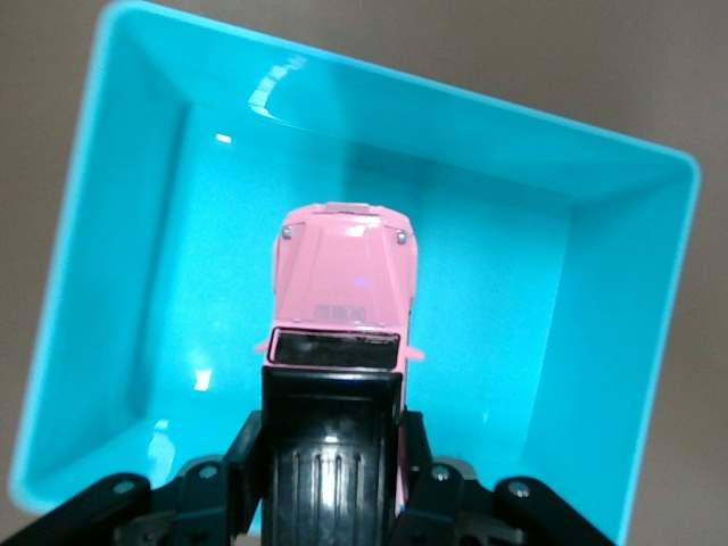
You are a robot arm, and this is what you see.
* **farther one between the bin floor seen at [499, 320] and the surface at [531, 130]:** bin floor seen at [499, 320]
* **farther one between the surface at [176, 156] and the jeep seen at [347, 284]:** surface at [176, 156]
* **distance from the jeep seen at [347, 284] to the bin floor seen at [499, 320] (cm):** 21.1
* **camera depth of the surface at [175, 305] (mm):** 300
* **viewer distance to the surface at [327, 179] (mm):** 311
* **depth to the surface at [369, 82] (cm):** 22.8
